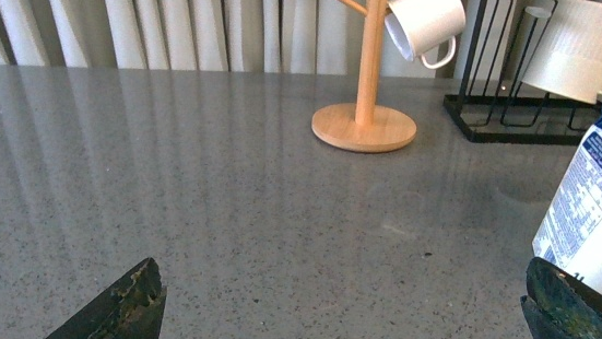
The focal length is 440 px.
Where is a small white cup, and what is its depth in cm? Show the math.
Location: (425, 20)
Edge pixels: (394, 44), (464, 9)
Size in the image = √((464 - 394)² + (44 - 9)²) = 78 px
True size ≈ 8.5 cm
Distance = focal length · true size / size in the image = 440 · 8.5 / 78 = 47.9 cm
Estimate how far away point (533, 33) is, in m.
0.486
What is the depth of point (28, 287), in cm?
29.4
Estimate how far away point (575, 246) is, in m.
0.280
